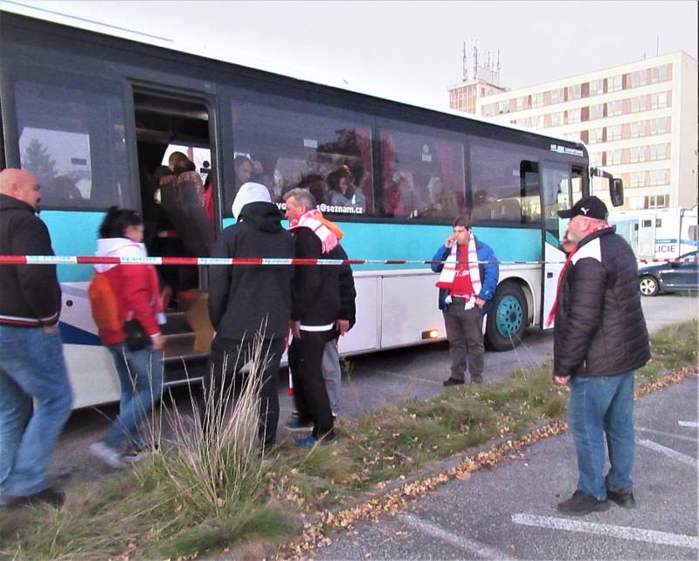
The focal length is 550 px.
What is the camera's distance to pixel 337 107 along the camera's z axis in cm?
616

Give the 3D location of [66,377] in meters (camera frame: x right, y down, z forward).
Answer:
(-1.68, 0.58, 3.27)

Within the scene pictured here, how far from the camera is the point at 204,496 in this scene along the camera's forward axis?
300 centimetres

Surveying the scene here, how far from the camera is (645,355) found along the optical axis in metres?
3.22

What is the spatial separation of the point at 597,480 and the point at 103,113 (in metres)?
4.47

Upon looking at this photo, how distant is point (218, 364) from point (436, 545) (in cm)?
173

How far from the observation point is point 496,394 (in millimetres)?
5336

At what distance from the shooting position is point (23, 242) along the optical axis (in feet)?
9.63

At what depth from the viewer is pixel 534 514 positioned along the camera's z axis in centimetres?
333

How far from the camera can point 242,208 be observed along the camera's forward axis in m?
3.64

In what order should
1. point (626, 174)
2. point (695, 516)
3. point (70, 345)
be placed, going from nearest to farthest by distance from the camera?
point (695, 516)
point (70, 345)
point (626, 174)

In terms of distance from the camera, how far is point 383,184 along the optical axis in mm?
6609

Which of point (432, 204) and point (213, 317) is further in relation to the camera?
point (432, 204)

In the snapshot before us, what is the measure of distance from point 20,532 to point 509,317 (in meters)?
6.82

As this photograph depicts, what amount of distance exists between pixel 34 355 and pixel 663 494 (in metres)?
3.99

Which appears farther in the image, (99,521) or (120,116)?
(120,116)

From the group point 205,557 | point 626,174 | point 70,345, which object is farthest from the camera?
point 626,174

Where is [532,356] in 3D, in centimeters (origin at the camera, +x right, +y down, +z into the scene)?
(265, 110, 798)

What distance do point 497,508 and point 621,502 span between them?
780 mm

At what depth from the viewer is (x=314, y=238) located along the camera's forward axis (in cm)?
405

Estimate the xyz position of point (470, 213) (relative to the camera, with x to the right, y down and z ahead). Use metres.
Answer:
(1.69, -0.93, 7.68)

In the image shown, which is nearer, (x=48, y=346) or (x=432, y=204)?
(x=48, y=346)

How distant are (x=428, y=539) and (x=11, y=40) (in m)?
4.37
